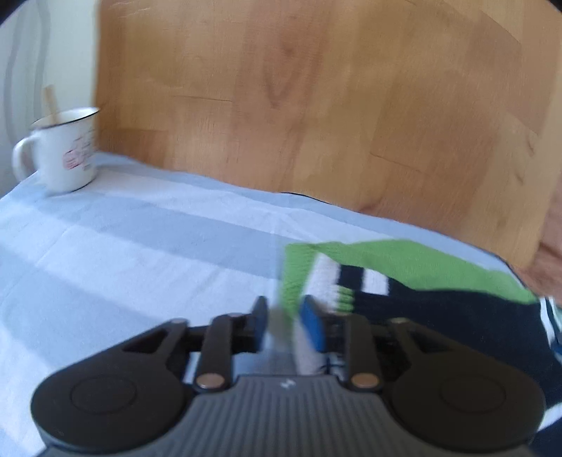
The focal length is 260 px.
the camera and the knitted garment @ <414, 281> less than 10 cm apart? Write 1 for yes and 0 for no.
0

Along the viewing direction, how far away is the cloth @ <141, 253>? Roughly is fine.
18 cm

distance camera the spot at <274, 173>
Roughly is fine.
31 cm

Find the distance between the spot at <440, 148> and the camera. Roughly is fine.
28 cm

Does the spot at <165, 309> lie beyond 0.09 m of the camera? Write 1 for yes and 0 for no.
1

